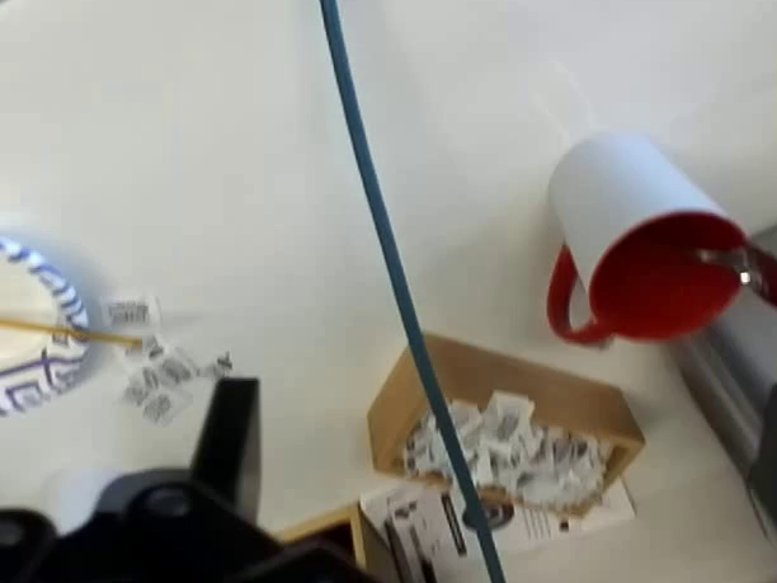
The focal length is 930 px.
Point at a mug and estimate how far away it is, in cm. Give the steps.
Pixel: (644, 222)
Opposite edges: (565, 237), (745, 243)
Size in pixels = sqrt((745 - 565)^2 + (243 - 237)^2) = 180 px
Physical size: about 9.9 cm
Distance from the camera = focal length * physical size / size in pixels = 930 * 9.9 / 180 = 51.1 cm
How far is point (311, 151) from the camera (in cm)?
57.0
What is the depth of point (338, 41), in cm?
47.7
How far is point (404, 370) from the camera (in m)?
0.68
